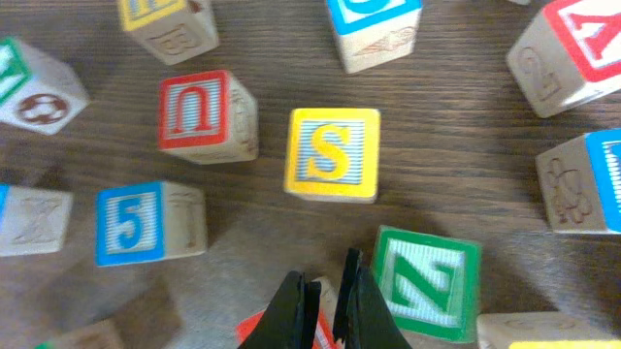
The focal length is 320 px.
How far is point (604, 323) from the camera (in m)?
0.109
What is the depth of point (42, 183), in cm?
17.1
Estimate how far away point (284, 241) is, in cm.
13.7
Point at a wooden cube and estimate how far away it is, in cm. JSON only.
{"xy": [208, 106], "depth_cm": 12.2}
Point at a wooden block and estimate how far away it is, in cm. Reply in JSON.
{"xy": [333, 153], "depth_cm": 10.8}
